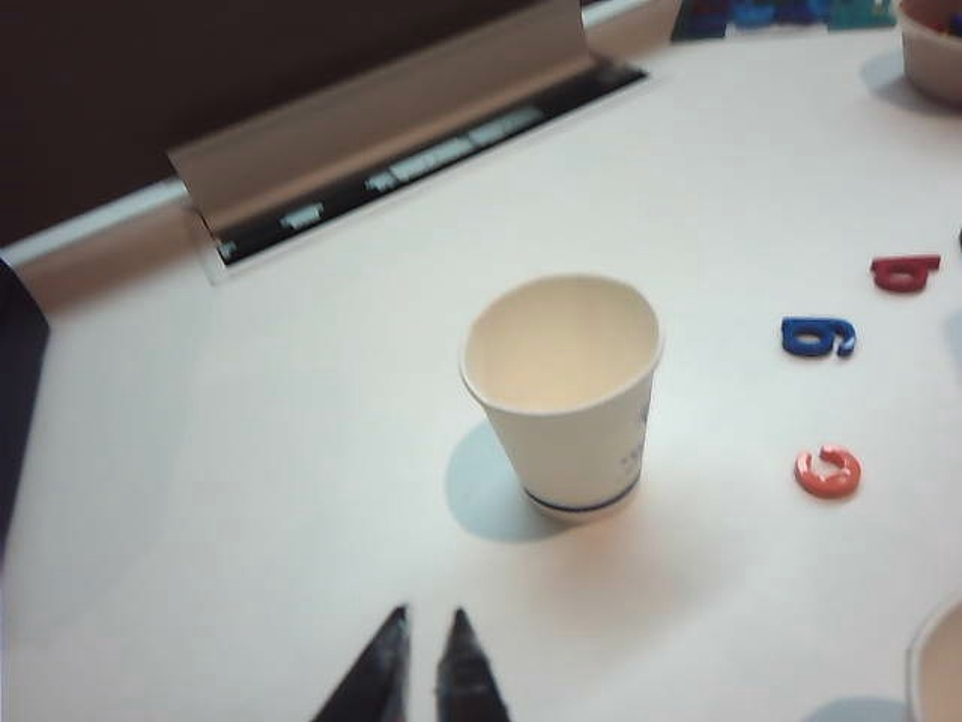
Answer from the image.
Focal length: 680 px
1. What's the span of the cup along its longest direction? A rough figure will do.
~9 centimeters
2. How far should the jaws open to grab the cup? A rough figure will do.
~7 centimeters
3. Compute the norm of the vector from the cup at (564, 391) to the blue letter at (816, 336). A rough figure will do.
~13 centimeters
